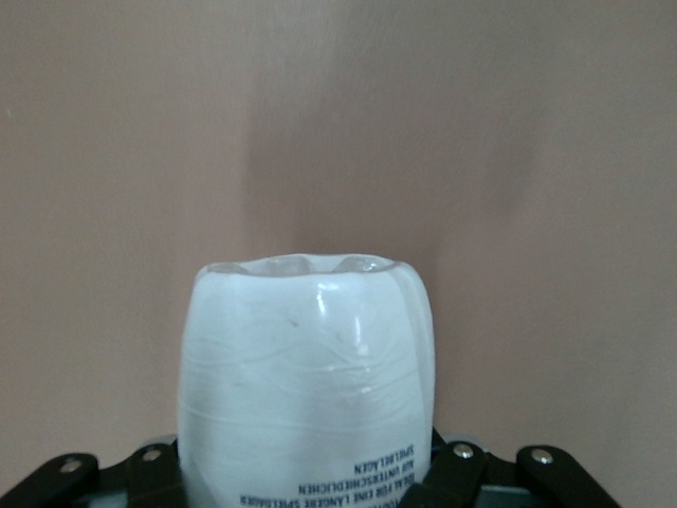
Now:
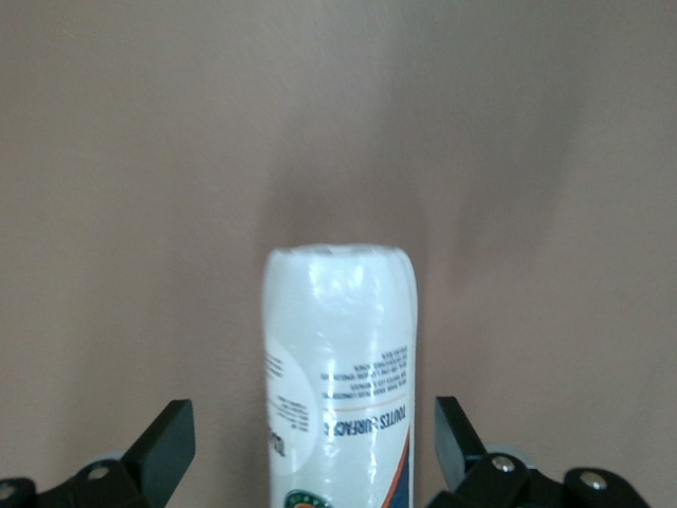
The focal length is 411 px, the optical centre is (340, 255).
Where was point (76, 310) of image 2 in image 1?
[56, 392]
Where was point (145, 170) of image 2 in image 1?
[109, 249]
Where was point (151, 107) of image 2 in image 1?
[107, 182]
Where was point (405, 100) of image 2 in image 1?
[382, 160]
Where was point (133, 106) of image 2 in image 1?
[87, 181]
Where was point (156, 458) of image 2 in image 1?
on the gripper
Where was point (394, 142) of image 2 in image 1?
[372, 205]
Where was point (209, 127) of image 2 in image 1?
[173, 200]
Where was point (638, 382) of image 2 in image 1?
[619, 419]
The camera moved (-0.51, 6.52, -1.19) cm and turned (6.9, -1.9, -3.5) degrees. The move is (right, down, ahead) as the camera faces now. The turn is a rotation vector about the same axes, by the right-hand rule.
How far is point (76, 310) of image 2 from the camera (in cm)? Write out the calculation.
Match in image 1: (56, 392)
Lens distortion: small
Corrected for the turn = (56, 392) rotated by (-6.9, 1.9, 3.5) degrees = (54, 428)
Parallax in y = 428 - 310 = 118 px
Pixels from centre = 428 - 255 = 173 px
Depth = (focal length × move down - pixels from centre × move ahead) / parallax = (411 × 6.52 - 173 × (-1.19)) / 118 = (2679.72 - (-205.87)) / 118 = 2885.59 / 118 = 24.5 cm
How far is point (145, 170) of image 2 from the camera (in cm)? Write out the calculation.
Match in image 1: (109, 249)
Lens distortion: small
Corrected for the turn = (109, 249) rotated by (-6.9, 1.9, 3.5) degrees = (125, 285)
Parallax in y = 285 - 170 = 115 px
Pixels from centre = 285 - 255 = 30 px
Depth = (focal length × move down - pixels from centre × move ahead) / parallax = (411 × 6.52 - 30 × (-1.19)) / 115 = (2679.72 - (-35.7)) / 115 = 2715.42 / 115 = 23.6 cm
